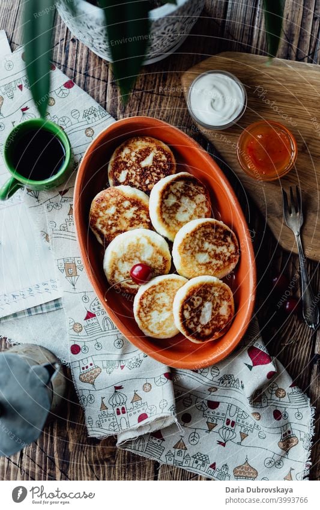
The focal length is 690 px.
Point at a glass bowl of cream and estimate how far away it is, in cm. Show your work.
Pixel: (217, 100)
Endpoints: (187, 101), (246, 97)
Span in the image = √((246 - 187)² + (101 - 97)²) = 59 px
True span ≈ 6.6 cm
Distance from the camera = focal length × true span / span in the image = 690 × 6.6 / 59 = 77.2 cm
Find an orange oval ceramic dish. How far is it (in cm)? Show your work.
Pixel: (221, 210)
Endpoints: (122, 120), (207, 365)
Span in the image = √((207 - 122)² + (365 - 120)²) = 259 px
True span ≈ 28.3 cm
Distance from the camera = focal length × true span / span in the image = 690 × 28.3 / 259 = 75.4 cm
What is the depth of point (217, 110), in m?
0.758
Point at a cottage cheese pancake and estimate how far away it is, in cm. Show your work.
Pixel: (178, 203)
Endpoints: (153, 225), (200, 182)
Span in the image = √((200 - 153)² + (225 - 182)²) = 64 px
True span ≈ 7.0 cm
Distance from the camera = focal length × true span / span in the image = 690 × 7.0 / 64 = 75.5 cm
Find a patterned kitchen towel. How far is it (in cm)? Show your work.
Pixel: (235, 421)
Endpoints: (118, 437), (311, 408)
Span in the image = √((311 - 118)² + (437 - 408)²) = 195 px
True span ≈ 22.1 cm
Distance from the camera = focal length × true span / span in the image = 690 × 22.1 / 195 = 78.2 cm
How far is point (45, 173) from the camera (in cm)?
75.3
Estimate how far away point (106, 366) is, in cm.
77.6
